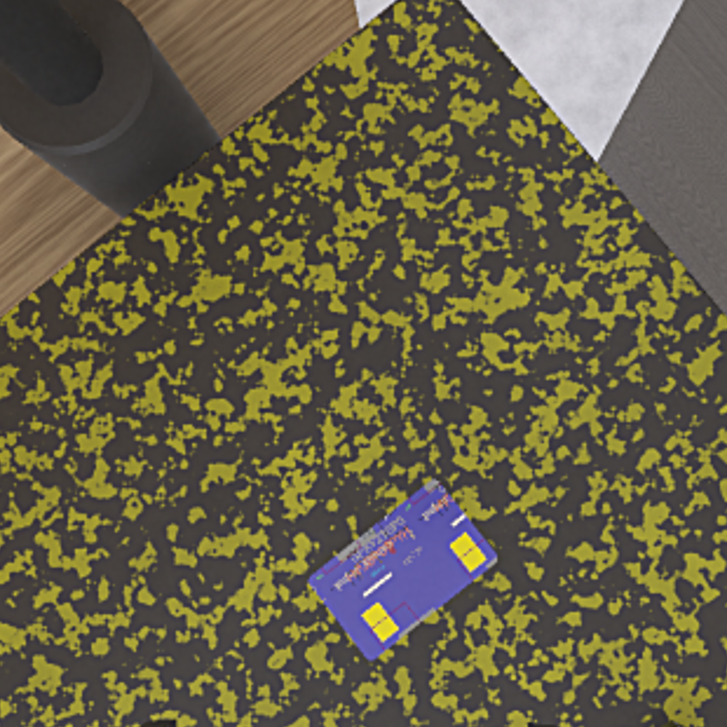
### distance from camera to point [111, 707]? (in cm) Leave out the unit.
33.7

### What depth does the camera see the card at [402, 568] at? (in cm) Leave out the unit.
32.7

### Point [573, 10] — depth? (in cm) Leave out the unit.
119.6

